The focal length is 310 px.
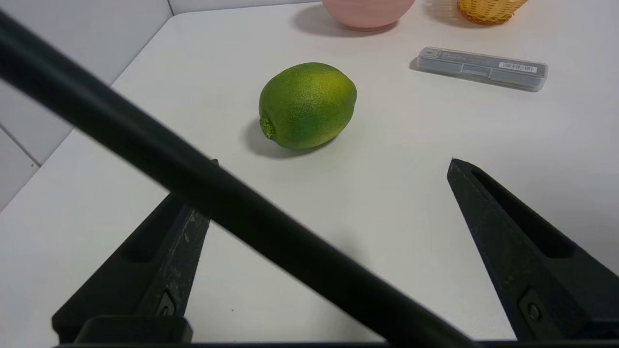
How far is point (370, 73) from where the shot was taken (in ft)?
1.169

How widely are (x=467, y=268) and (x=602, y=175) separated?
13.8 centimetres

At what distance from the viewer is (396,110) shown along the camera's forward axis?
11.83 inches

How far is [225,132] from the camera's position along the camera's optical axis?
297 millimetres

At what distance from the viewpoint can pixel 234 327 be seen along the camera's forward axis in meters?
0.169

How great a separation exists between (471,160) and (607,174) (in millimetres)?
91

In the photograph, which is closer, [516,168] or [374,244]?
[374,244]

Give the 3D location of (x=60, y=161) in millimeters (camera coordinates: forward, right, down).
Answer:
(285, -229, -13)

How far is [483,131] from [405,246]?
14.3 cm

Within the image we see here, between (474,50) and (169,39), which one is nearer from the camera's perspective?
(474,50)

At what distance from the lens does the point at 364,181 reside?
238 mm

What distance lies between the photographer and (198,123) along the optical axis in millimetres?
313

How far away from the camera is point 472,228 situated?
0.107 metres

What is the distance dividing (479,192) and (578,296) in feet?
0.137

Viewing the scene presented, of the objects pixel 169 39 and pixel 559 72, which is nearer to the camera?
pixel 559 72

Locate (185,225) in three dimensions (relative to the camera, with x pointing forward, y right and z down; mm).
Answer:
(86, -34, 14)

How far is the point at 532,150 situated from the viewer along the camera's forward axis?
0.248 m

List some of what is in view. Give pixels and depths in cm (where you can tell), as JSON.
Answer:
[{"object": "lime", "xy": [308, 105], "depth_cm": 22.7}, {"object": "bowl", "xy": [367, 11]}]
